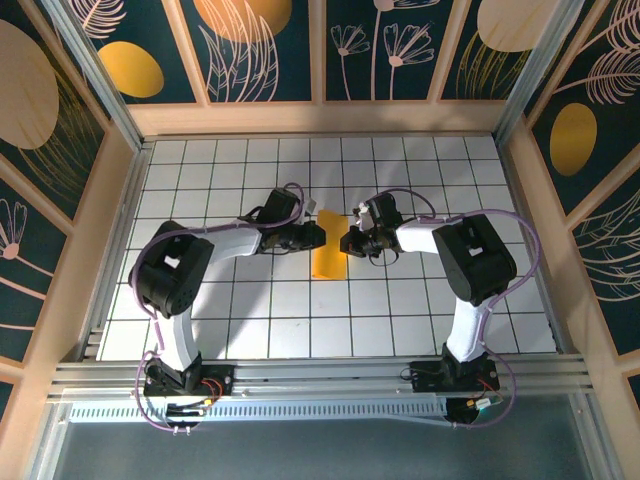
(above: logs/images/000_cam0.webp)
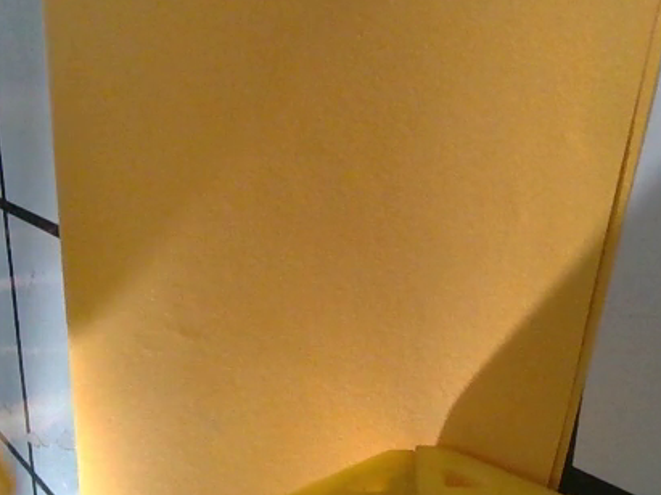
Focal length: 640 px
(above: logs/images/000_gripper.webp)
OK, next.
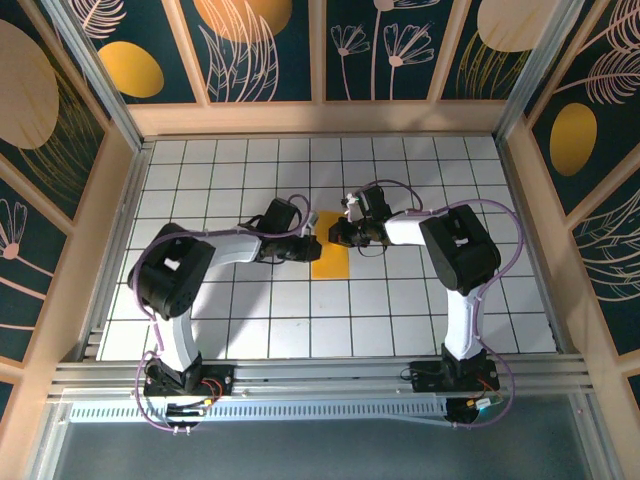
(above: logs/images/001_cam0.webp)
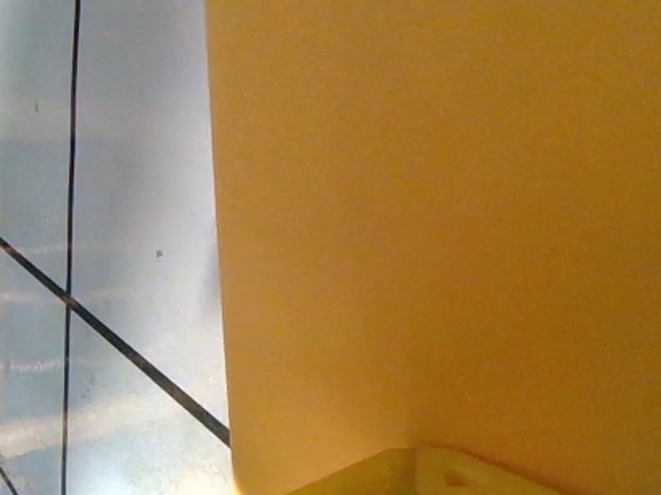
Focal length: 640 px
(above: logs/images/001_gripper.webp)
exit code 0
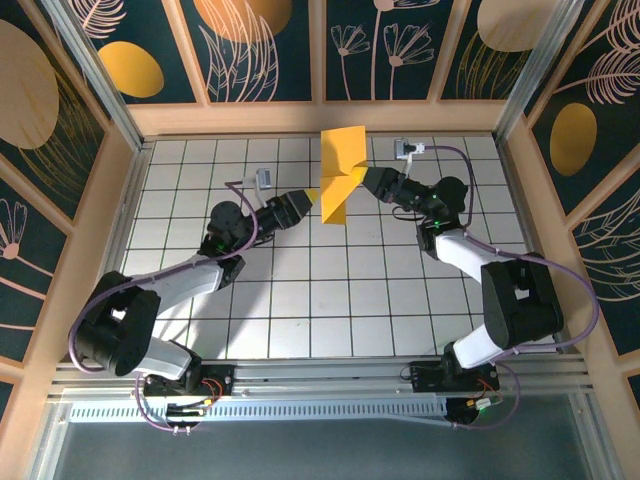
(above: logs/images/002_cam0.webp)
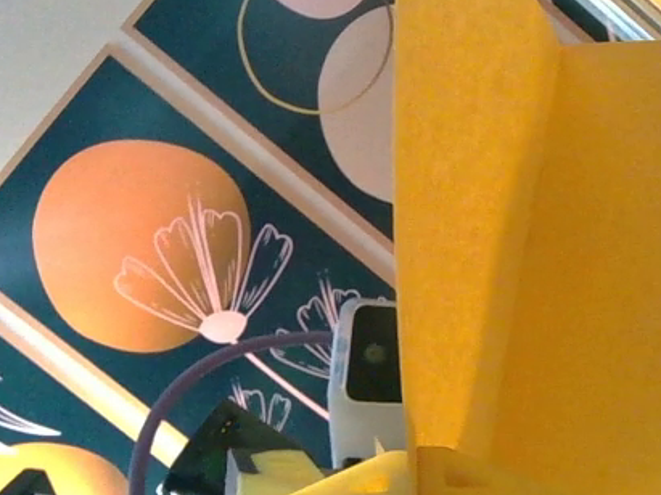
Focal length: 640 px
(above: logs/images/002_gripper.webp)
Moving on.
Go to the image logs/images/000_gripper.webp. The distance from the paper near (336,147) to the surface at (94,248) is 3.7 in.
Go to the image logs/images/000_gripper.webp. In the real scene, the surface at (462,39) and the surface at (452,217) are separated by 0.9 in, point to point.
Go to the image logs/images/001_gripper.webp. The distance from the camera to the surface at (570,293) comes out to 2.7 in.
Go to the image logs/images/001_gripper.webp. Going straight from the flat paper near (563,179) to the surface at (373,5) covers 1.3 in.
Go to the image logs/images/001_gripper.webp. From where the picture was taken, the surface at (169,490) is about 6.4 in away.
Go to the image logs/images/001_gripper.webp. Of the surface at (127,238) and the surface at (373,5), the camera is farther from the surface at (127,238).
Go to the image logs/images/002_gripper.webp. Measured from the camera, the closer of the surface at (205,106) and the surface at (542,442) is the surface at (542,442).
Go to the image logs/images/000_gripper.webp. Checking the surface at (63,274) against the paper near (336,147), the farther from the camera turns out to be the surface at (63,274).
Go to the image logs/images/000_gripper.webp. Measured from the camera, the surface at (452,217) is 3.2 in away.
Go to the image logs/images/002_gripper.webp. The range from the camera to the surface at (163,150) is 30.0 in.
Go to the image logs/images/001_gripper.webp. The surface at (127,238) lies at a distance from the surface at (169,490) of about 2.5 in.
